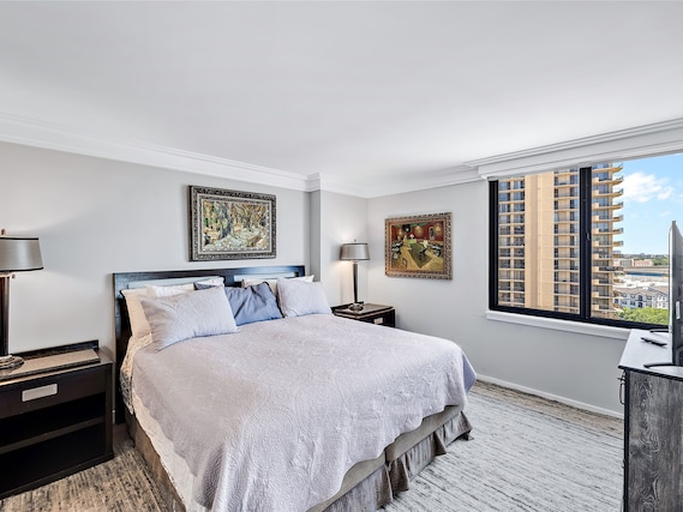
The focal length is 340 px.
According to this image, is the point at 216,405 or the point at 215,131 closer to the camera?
the point at 216,405

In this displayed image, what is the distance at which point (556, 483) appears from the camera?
7.13ft

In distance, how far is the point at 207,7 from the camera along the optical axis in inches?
52.4

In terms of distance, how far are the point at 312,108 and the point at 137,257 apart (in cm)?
205

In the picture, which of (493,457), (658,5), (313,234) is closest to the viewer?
(658,5)

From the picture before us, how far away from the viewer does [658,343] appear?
2139 mm

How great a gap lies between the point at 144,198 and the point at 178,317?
1260mm

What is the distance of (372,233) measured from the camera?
4969 mm

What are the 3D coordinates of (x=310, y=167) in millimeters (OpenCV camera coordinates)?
(-364, -1012, 3834)

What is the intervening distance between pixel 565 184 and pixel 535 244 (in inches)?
25.3

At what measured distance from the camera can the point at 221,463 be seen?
4.21 ft

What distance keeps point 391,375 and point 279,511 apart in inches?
36.4

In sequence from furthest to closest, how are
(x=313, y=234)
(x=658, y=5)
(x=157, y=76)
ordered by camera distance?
(x=313, y=234)
(x=157, y=76)
(x=658, y=5)

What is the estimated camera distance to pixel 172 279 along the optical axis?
3158 mm

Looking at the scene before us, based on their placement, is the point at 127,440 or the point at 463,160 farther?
the point at 463,160

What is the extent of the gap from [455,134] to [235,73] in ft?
6.03

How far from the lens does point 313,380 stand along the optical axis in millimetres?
1805

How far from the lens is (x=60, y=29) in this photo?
4.66ft

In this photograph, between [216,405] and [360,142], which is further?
[360,142]

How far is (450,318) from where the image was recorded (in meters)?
4.13

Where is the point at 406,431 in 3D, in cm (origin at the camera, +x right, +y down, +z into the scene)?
(38, 105, 203)

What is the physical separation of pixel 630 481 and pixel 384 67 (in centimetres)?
242

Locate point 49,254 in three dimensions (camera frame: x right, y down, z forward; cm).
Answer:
(-226, -1, 251)
